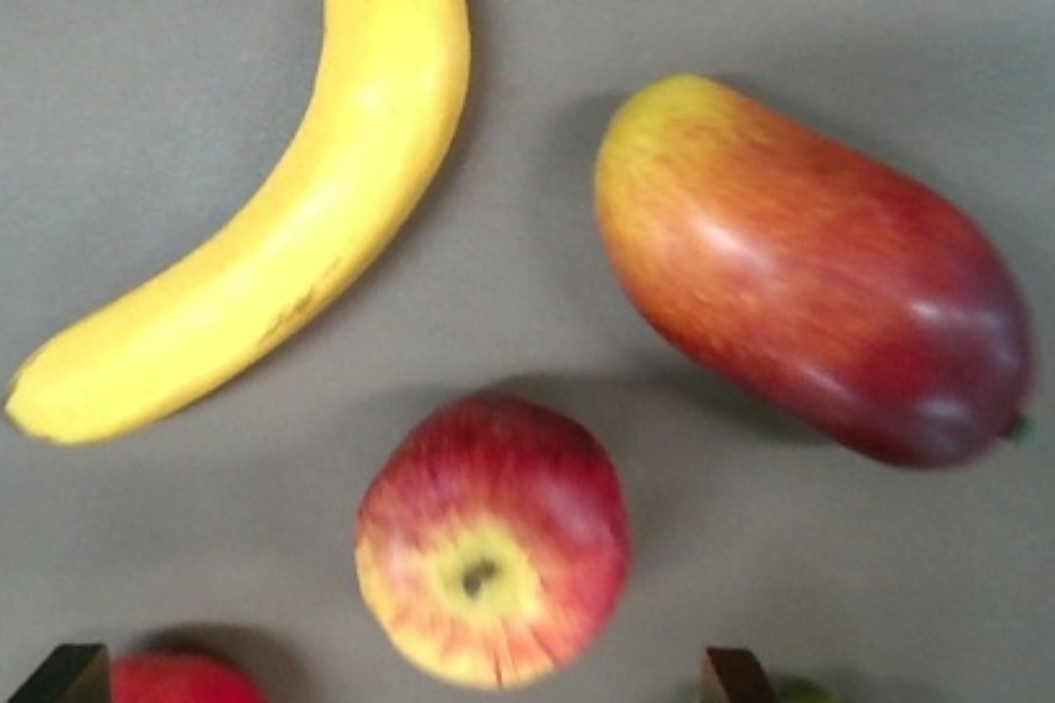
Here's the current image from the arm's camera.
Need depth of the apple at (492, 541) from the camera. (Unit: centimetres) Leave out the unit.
23.8

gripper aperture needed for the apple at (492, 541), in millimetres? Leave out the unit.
72

